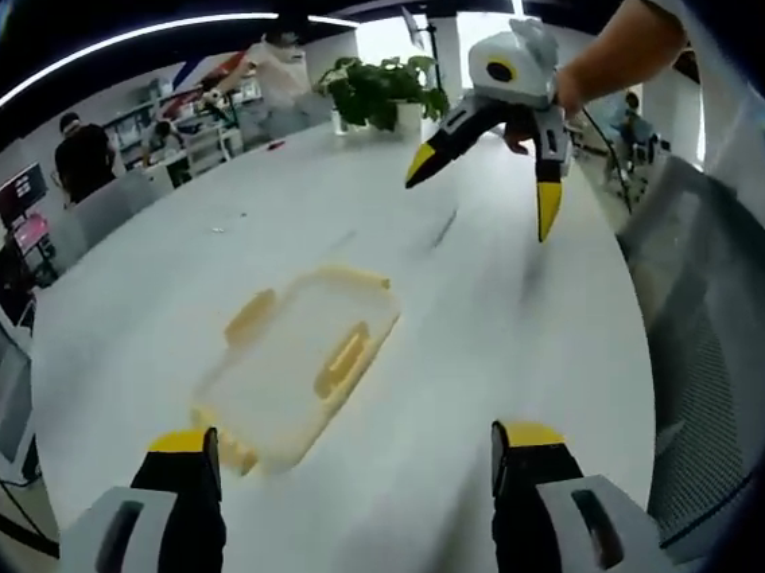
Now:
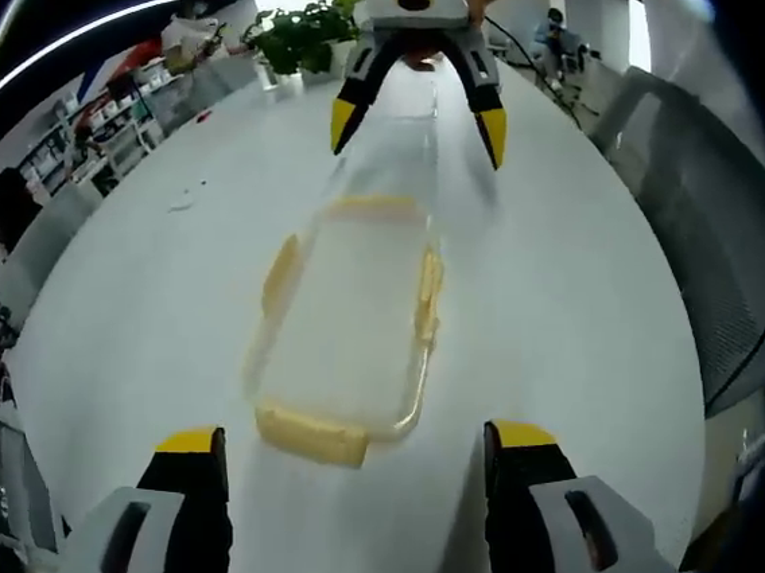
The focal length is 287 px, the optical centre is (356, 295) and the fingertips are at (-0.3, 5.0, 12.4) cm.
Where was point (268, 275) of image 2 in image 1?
[235, 318]
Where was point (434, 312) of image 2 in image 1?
[350, 380]
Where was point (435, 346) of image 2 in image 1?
[339, 410]
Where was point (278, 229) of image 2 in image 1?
[275, 277]
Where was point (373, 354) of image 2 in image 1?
[289, 400]
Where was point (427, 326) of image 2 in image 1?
[335, 391]
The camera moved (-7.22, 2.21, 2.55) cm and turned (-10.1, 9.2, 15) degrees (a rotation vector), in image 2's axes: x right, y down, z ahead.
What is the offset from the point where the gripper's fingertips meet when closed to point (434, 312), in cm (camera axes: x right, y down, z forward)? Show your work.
Match in image 1: (350, 380)
Lens distortion: small
Without the rotation = (350, 380) rotated by (10.1, -9.2, -15) degrees = (320, 333)
Disparity in x = 320 - 434 = -114 px
Pixels from centre = 320 - 356 = -36 px
Depth = (focal length · move right - pixels from centre · move ahead) / disparity = (287 · (-7.22) - (-36) · 2.55) / (-114) = (-2072.14 - (-91.8)) / (-114) = -1980.34 / (-114) = 17.4 cm
Right of the camera = (x - centre x) · depth / focal length = (434 - 356) · 17.4 / 287 = 4.7 cm
Down from the camera = (y - centre y) · depth / focal length = (312 - 295) · 17.4 / 287 = 1.0 cm
From the fingertips = (right, down, depth) - fingertips = (4.7, 1.0, 17.4) - (-0.3, 5.0, 12.4) = (5.0, -4.0, 5.0) cm
If I closed now, would that point be between the fingertips? no
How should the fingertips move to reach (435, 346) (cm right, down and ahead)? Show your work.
Match in image 1: (339, 410)
Lens distortion: small
Without the rotation = (339, 410) rotated by (10.1, -9.2, -15) degrees = (318, 363)
Disparity in x = 318 - 435 = -117 px
Pixels from centre = 318 - 356 = -38 px
Depth = (focal length · move right - pixels from centre · move ahead) / disparity = (287 · (-7.22) - (-38) · 2.55) / (-117) = (-2072.14 - (-96.9)) / (-117) = -1975.24 / (-117) = 16.9 cm
Right of the camera ≈ 4.8 cm
Down from the camera ≈ 3.1 cm
From the fingertips = (right, down, depth) - fingertips = (4.8, 3.1, 16.9) - (-0.3, 5.0, 12.4) = (5.1, -1.9, 4.5) cm
If I closed now, would that point be between the fingertips? no
